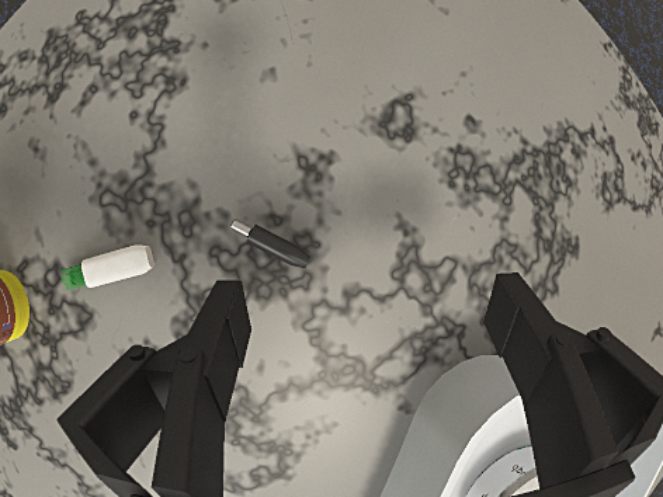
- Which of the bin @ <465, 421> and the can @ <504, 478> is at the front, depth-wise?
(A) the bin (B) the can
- A
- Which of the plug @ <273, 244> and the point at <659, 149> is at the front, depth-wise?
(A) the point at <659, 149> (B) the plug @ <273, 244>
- B
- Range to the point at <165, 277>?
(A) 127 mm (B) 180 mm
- B
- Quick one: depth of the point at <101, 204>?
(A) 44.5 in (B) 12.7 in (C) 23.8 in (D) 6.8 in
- D
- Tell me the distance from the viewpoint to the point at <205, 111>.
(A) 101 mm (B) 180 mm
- B
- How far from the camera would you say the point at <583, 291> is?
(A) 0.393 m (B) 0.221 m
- B
